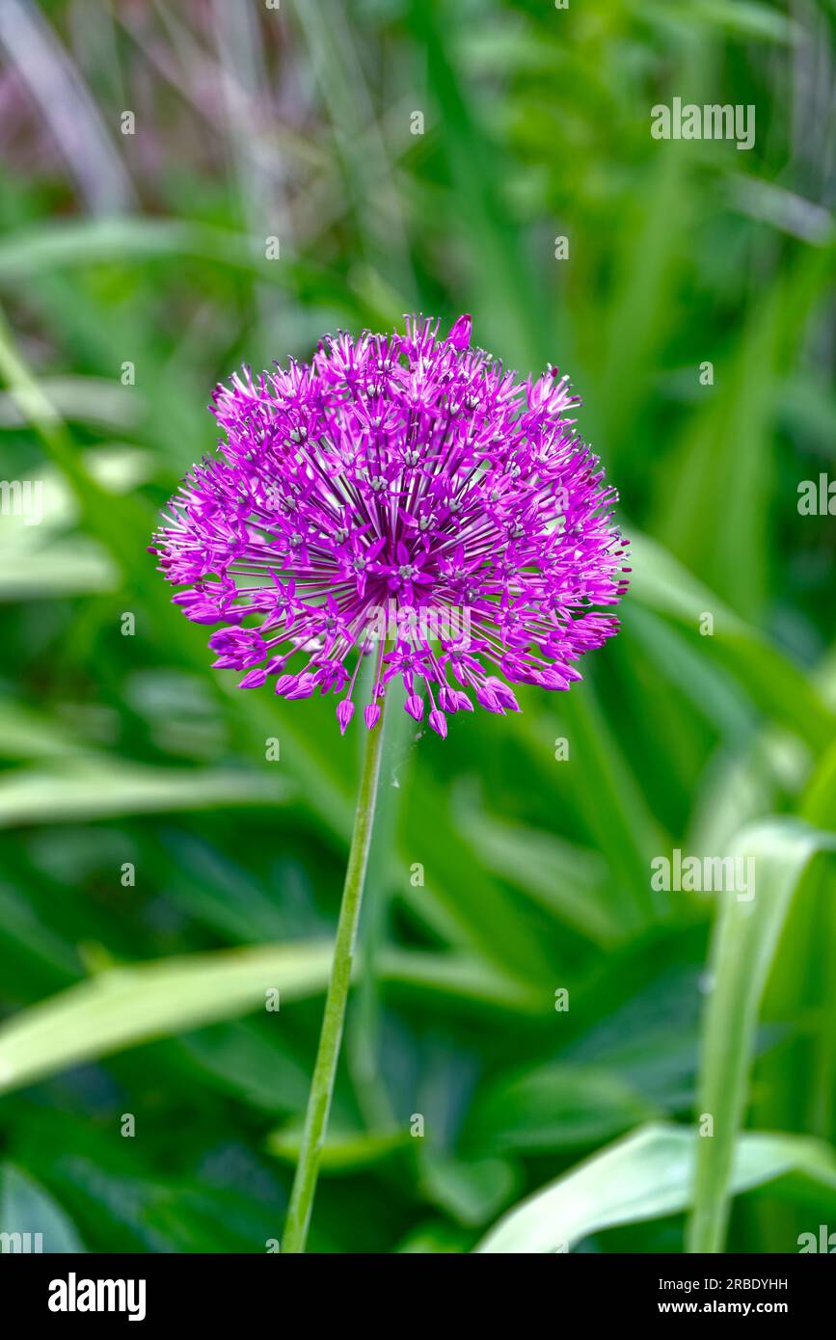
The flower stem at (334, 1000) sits 406 millimeters from the camera.
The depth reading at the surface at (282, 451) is 405 millimeters.
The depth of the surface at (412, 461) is 400 millimeters.
